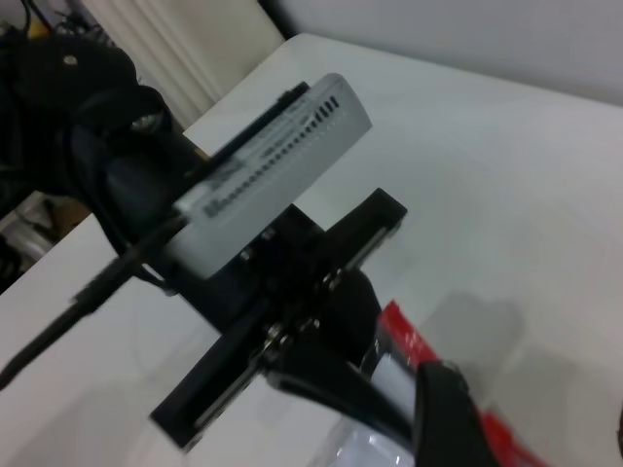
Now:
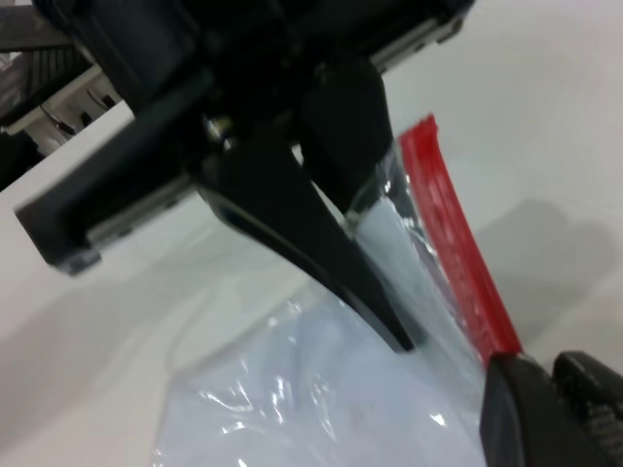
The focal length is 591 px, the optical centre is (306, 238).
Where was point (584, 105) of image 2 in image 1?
[468, 207]
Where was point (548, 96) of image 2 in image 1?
[443, 201]
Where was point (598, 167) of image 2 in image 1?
[478, 255]
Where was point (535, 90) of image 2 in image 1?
[435, 197]
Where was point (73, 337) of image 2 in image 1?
[99, 424]
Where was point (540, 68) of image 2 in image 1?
[437, 179]
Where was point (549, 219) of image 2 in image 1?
[448, 296]
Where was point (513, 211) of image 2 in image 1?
[424, 292]
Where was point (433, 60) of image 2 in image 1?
[362, 173]
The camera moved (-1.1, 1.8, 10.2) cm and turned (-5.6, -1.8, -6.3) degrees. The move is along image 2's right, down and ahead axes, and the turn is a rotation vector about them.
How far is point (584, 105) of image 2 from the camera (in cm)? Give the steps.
In image 1: (468, 207)
Lens distortion: small
With the camera's turn undone = (468, 207) rotated by (5.6, 1.8, 6.3) degrees = (495, 168)
Parallax in x = 495 - 584 = -89 px
Pixels from centre = 495 - 306 = 189 px
Depth = (focal length * move right - pixels from centre * move ahead) / parallax = (591 * (-1.1) - 189 * 10.2) / (-89) = (-650.1 - 1927.8) / (-89) = -2577.9 / (-89) = 29.0 cm
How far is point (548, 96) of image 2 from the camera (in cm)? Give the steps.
In image 1: (443, 201)
Lens distortion: small
With the camera's turn undone = (443, 201) rotated by (5.6, 1.8, 6.3) degrees = (471, 159)
Parallax in x = 471 - 548 = -77 px
Pixels from centre = 471 - 306 = 165 px
Depth = (focal length * move right - pixels from centre * move ahead) / parallax = (591 * (-1.1) - 165 * 10.2) / (-77) = (-650.1 - 1683) / (-77) = -2333.1 / (-77) = 30.3 cm
